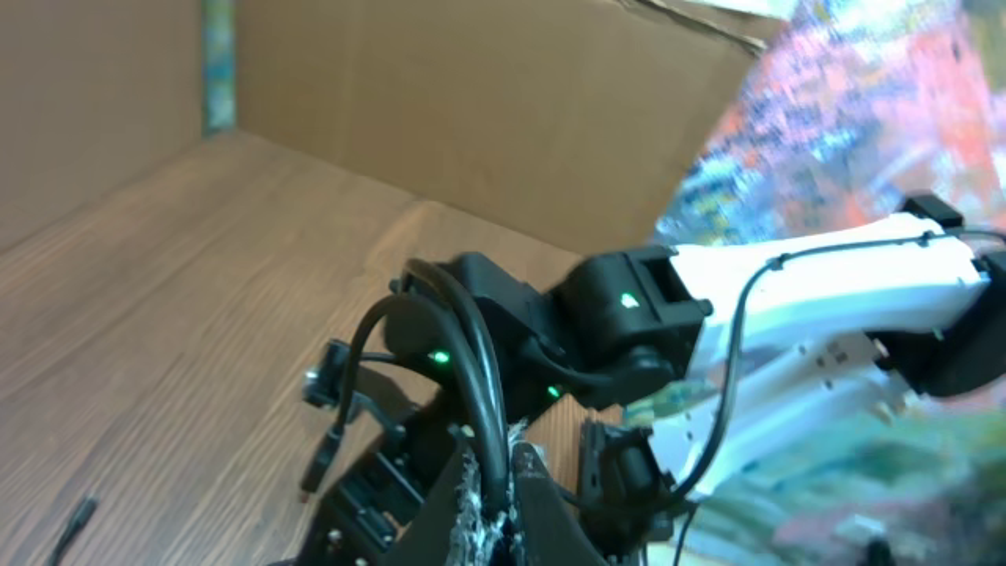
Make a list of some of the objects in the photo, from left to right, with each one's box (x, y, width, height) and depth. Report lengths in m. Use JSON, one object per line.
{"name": "brown cardboard box", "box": [0, 0, 201, 250], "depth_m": 0.663}
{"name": "colorful patterned cloth", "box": [203, 0, 33, 135], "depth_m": 0.880}
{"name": "brown cardboard box", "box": [237, 0, 517, 253], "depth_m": 0.857}
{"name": "colorful patterned cloth", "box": [626, 0, 380, 566], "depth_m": 0.775}

